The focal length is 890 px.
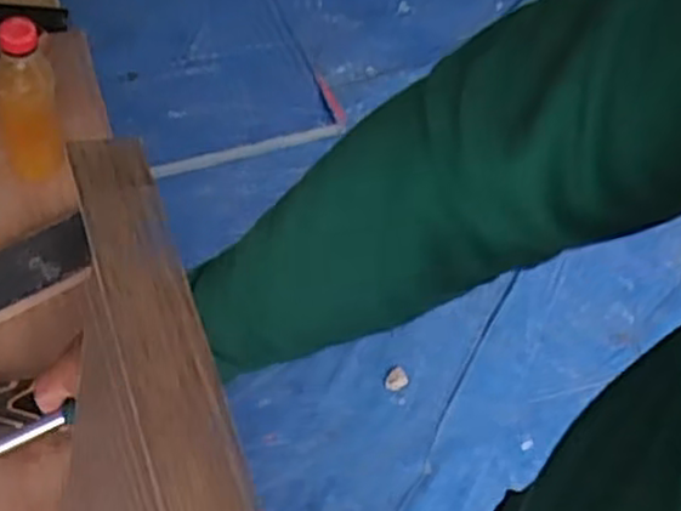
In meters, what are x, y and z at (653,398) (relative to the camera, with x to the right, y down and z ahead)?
(0.112, 0.052, 0.337)

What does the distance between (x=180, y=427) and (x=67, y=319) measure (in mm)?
516

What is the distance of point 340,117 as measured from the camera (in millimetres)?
1716

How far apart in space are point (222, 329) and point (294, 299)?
2.14 inches

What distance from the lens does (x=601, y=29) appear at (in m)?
0.29

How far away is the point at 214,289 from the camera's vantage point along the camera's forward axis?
52.2 cm

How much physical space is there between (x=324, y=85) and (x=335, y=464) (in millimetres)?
749

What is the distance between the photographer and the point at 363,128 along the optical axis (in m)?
0.45

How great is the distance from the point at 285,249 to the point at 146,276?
0.17 meters

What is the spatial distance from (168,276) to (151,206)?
0.03 m

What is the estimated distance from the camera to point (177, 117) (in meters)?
1.66

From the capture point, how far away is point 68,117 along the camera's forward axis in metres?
0.85

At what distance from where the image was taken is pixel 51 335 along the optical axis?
29.32 inches

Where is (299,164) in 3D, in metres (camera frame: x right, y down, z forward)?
(-0.080, -0.170, 1.667)

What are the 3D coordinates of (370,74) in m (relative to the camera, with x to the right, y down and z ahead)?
(0.056, -0.355, 1.768)

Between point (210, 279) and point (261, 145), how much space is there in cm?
114.1

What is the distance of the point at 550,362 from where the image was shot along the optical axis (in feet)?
4.94

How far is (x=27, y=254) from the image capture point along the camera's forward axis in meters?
0.75
